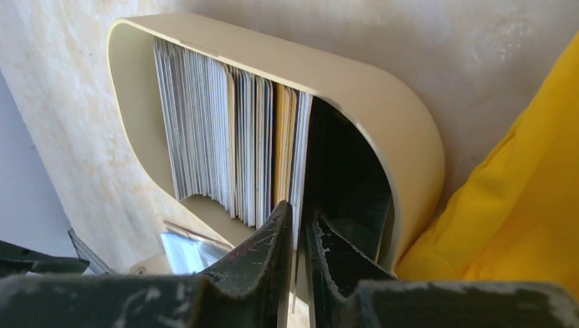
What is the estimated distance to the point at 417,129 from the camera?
115mm

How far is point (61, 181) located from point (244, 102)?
68.5 cm

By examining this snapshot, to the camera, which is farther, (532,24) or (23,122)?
(23,122)

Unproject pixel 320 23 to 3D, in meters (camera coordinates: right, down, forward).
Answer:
(0.013, -0.059, 0.150)

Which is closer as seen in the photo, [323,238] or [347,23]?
[323,238]

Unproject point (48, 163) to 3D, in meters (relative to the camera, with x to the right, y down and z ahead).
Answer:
(-0.468, -0.001, 0.723)

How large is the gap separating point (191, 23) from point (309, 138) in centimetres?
8.4

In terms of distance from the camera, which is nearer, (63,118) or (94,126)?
(94,126)

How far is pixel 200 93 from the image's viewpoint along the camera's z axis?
0.17 metres

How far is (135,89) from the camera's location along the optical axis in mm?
223

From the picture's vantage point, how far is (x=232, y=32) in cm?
16.0

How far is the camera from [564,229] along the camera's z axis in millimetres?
105

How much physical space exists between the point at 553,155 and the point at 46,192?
0.95 meters

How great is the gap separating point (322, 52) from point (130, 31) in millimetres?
112

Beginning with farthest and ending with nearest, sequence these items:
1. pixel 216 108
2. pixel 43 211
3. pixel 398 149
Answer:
pixel 43 211
pixel 216 108
pixel 398 149

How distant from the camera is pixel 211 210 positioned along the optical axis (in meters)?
0.20

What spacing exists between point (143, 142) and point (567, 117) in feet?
0.72

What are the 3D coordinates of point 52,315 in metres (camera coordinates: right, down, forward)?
(-0.020, 0.013, 0.032)

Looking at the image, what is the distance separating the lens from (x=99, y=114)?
15.47 inches

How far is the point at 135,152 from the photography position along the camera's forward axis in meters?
0.23

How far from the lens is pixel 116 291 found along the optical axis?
0.03 metres

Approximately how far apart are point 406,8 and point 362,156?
57 mm

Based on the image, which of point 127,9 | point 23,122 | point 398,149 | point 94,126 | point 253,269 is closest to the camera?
point 253,269
